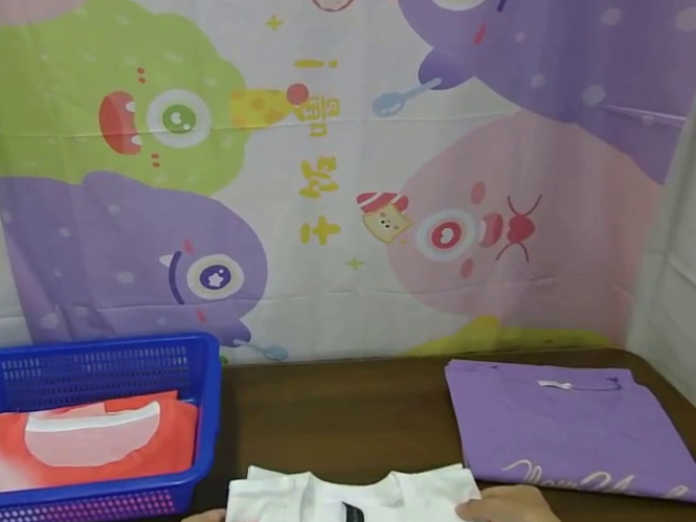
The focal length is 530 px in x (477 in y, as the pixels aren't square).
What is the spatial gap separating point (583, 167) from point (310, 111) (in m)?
0.395

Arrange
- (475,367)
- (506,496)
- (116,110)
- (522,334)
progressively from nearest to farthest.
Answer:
(506,496) → (116,110) → (475,367) → (522,334)

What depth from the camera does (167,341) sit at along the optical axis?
73.8 centimetres

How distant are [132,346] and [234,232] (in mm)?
230

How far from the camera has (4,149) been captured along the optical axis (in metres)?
0.652

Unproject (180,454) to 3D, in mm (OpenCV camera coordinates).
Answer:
(-207, 263, 655)

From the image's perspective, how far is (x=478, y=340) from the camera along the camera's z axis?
91.6 centimetres

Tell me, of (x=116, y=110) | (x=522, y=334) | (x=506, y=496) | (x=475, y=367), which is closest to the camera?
(x=506, y=496)

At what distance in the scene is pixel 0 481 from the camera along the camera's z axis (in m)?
0.596

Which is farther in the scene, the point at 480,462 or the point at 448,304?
the point at 448,304

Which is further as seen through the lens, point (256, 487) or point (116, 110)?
point (116, 110)

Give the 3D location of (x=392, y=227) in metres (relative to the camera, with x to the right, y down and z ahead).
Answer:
(0.063, -0.055, 0.770)

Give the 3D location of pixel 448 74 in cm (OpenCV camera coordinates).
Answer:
(12.6, -26.2, 65.9)

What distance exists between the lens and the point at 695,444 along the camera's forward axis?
738 millimetres

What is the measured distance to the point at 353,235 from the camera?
2.543ft

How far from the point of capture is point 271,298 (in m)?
0.812

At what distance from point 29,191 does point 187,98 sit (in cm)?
26.8

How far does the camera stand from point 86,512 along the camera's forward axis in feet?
1.772

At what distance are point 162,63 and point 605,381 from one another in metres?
0.768

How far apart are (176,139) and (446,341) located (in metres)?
0.555

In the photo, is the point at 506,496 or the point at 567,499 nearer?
the point at 506,496

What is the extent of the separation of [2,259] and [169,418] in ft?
1.059

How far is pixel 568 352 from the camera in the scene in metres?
0.936
